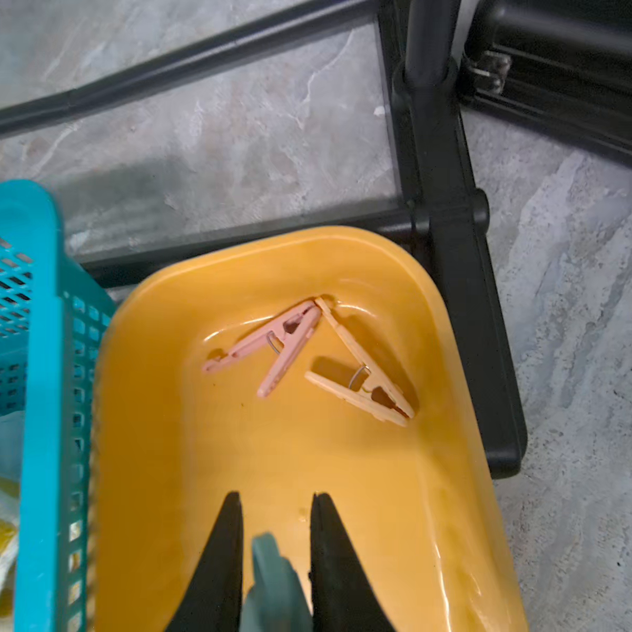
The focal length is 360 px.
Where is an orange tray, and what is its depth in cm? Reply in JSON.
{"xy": [306, 465], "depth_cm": 20.3}
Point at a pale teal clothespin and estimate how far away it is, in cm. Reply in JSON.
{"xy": [270, 574], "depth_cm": 8.3}
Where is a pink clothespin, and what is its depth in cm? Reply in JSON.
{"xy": [274, 344], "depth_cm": 22.1}
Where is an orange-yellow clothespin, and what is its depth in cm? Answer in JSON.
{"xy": [378, 376], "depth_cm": 19.4}
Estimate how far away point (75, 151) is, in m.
0.32
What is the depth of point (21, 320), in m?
0.25
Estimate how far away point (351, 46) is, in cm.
26.5
